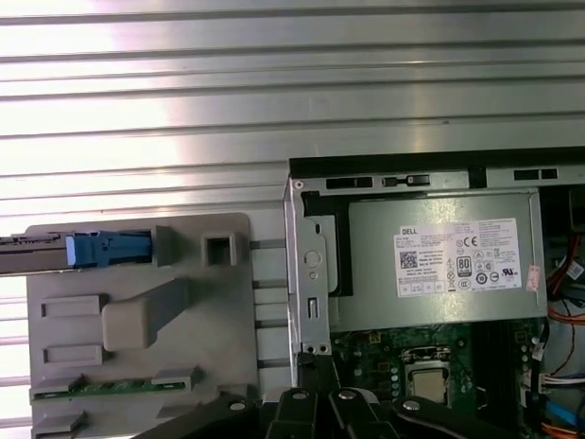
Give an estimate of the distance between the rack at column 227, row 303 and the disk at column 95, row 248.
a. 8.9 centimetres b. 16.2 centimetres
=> b.
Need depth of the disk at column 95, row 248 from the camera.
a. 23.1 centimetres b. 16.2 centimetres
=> a.
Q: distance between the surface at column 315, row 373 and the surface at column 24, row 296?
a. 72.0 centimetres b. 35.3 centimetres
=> b.
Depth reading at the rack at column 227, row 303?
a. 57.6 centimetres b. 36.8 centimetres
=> b.
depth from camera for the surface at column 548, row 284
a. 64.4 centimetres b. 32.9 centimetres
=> b.
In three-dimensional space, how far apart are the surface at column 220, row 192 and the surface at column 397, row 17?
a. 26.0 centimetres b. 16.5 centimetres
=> a.
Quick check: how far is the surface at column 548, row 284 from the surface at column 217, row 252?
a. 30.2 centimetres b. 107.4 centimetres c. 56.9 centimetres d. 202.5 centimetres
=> a.
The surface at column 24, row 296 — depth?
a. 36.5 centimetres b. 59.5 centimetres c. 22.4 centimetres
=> a.
